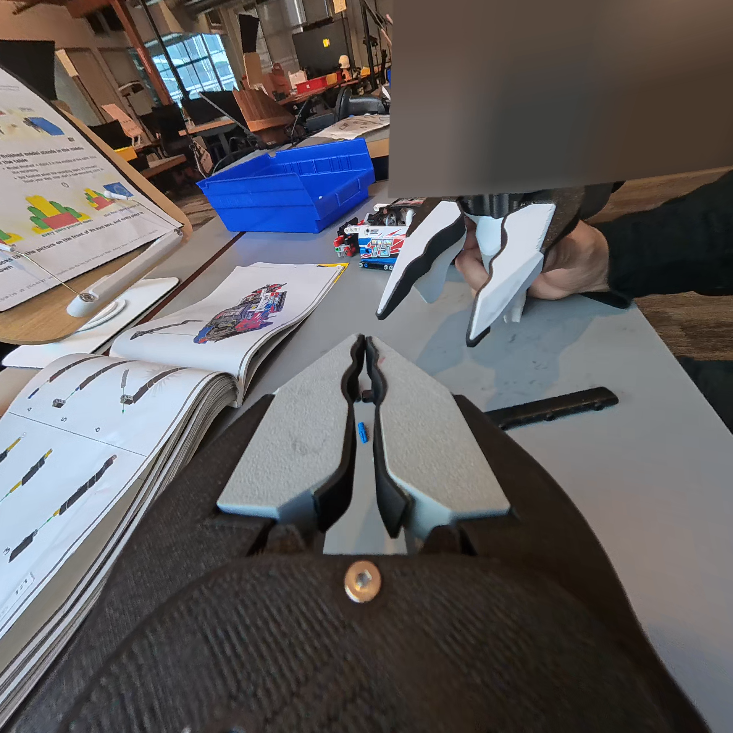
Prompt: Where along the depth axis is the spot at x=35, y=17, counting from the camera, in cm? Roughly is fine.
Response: 498 cm.

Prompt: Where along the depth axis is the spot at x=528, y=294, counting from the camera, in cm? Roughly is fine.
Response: 30 cm.

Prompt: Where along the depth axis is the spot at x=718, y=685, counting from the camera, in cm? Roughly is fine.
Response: 12 cm.

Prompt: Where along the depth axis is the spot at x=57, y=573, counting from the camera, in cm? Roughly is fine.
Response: 17 cm.

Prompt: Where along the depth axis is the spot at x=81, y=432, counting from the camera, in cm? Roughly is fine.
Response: 24 cm.

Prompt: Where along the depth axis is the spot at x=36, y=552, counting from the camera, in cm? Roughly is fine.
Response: 19 cm.

